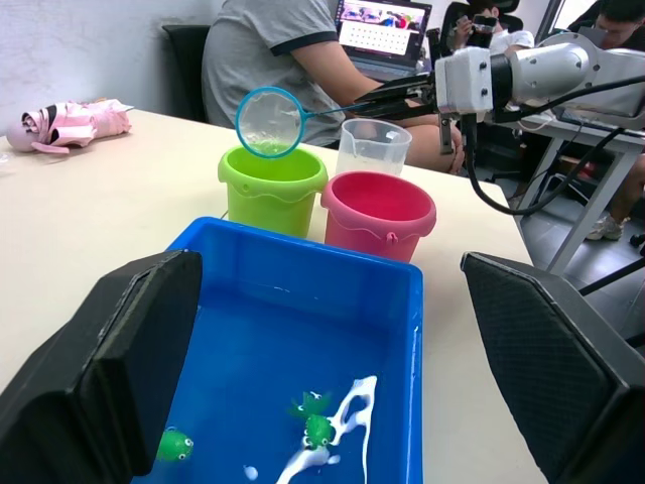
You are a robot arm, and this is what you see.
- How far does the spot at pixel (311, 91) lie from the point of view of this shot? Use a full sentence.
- In camera coordinates, the spot at pixel (311, 91) has a depth of 981 mm.
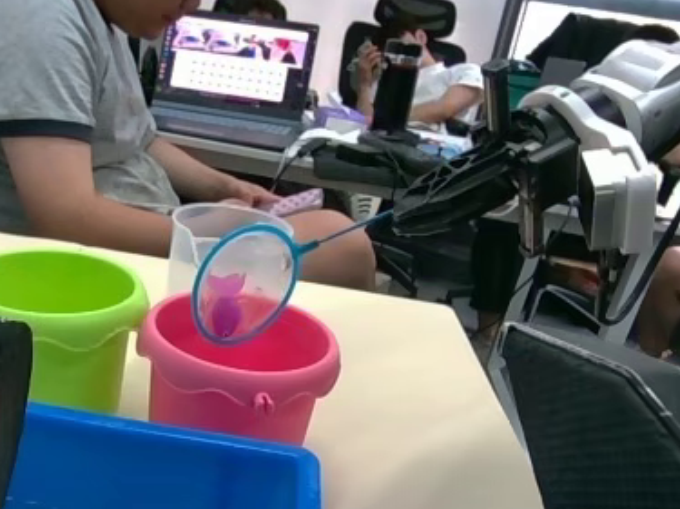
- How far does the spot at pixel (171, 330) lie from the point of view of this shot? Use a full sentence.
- In camera coordinates, the spot at pixel (171, 330) has a depth of 433 mm.
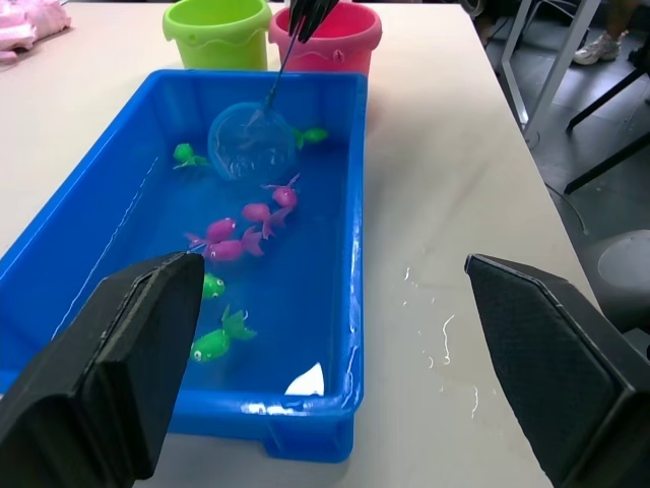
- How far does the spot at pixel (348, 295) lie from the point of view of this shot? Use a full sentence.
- In camera coordinates, the spot at pixel (348, 295) has a depth of 191 mm.
